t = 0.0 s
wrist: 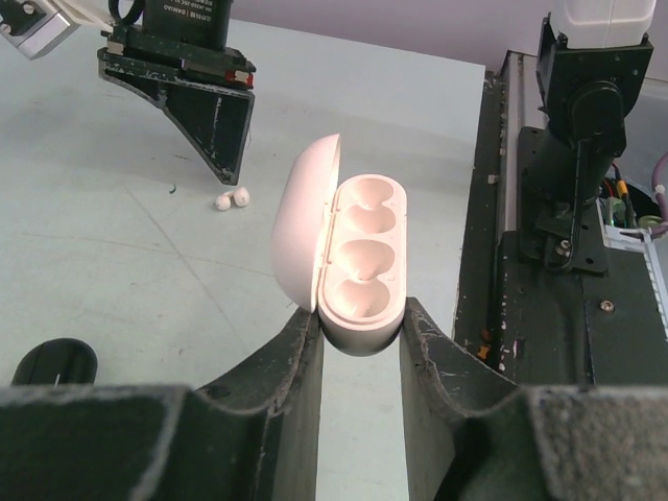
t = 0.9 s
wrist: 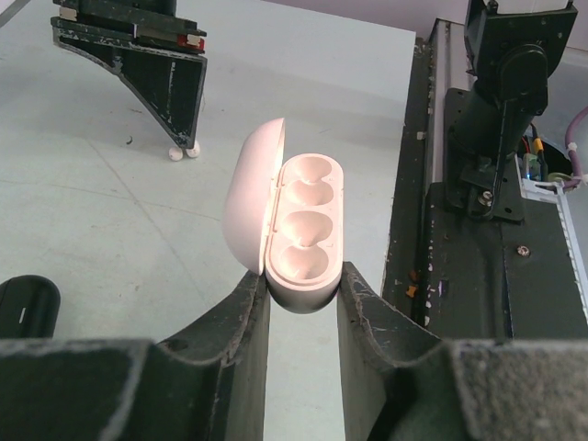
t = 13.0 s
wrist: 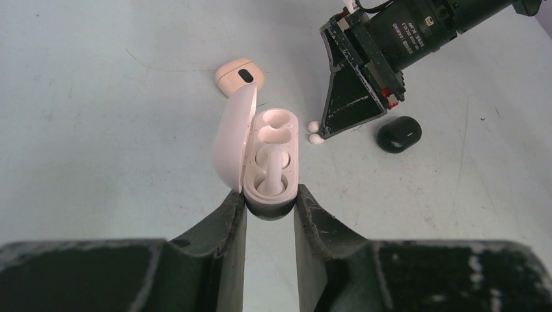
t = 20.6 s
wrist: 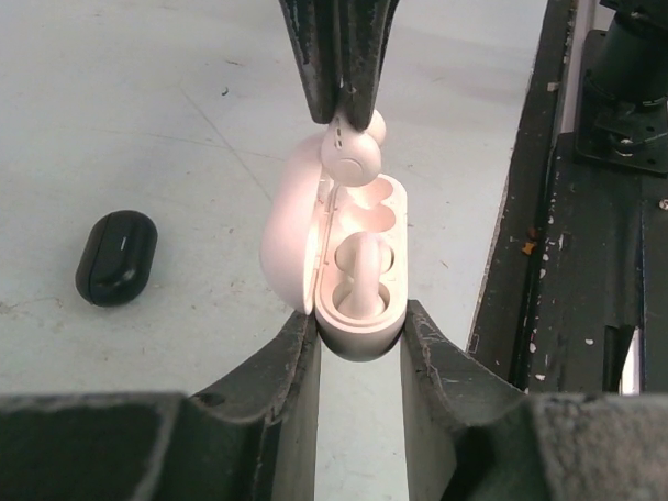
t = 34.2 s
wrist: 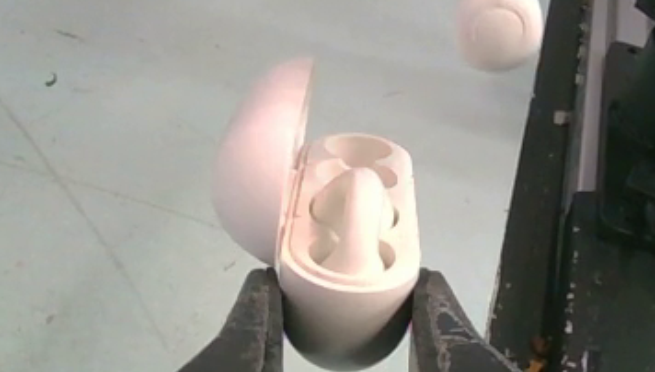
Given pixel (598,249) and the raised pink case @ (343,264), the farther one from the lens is pixel (598,249).
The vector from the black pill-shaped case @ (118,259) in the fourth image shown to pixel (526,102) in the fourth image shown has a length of 0.348 meters.
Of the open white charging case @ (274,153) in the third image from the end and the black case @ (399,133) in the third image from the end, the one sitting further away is the black case.
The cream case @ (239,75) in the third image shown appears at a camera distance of 0.308 meters.
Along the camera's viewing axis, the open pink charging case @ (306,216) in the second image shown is 0.131 meters out.
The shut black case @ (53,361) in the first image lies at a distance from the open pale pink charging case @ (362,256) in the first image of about 0.218 meters.
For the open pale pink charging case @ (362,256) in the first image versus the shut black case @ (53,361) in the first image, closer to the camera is the open pale pink charging case.
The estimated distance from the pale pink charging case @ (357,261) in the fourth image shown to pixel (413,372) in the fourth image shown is 0.041 meters.
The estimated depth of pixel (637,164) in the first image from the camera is 0.444 meters.
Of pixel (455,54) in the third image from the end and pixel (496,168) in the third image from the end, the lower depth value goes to pixel (496,168) in the third image from the end.
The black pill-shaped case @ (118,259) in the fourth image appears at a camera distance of 0.286 meters.
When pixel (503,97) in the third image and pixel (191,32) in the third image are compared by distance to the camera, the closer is pixel (191,32) in the third image.
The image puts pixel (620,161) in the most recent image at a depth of 0.422 meters.
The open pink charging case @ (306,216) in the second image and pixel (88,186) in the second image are 0.274 meters apart.
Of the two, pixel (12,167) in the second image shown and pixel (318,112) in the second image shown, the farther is pixel (318,112) in the second image shown.
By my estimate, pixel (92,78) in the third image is 0.283 meters from the camera.
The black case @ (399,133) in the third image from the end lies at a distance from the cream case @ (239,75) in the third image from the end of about 0.202 meters.
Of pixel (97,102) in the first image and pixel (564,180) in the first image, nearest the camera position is pixel (564,180) in the first image.
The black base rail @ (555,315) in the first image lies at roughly 0.312 meters from the camera.
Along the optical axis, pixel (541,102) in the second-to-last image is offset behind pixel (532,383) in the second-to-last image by 0.164 meters.
